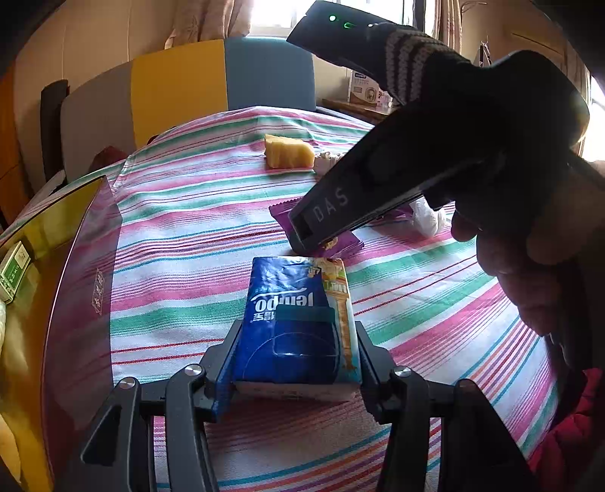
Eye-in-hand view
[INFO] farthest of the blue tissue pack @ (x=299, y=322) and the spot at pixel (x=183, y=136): spot at pixel (x=183, y=136)
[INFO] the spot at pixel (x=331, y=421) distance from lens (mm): 88
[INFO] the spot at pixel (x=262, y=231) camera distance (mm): 189
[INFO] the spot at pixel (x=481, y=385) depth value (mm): 94
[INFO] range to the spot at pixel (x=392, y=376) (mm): 72
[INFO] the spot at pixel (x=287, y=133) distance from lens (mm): 364
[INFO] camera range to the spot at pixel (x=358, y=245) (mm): 169
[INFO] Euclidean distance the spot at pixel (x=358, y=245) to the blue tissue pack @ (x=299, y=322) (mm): 92
